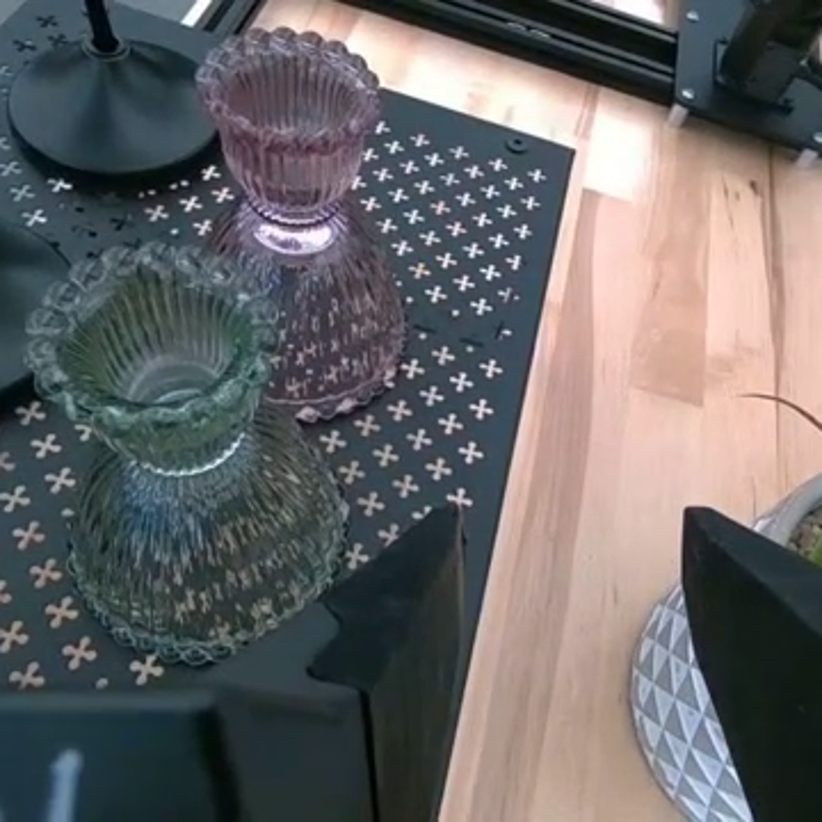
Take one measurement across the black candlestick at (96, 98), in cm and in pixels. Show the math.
Physical size ≈ 6.4 cm
Edge pixels: (37, 59), (191, 161)
Size in pixels = √((191 - 37)² + (161 - 59)²) = 185 px
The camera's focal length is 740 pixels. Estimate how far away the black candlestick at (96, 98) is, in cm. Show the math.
Depth = focal length · physical size / size in pixels = 740 · 6.4 / 185 = 25.6 cm
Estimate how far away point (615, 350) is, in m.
0.44
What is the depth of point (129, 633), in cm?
17.4
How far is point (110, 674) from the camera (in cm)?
17.5
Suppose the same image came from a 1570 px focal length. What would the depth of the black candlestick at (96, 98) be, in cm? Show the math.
Depth = focal length · physical size / size in pixels = 1570 · 6.4 / 185 = 54.3 cm
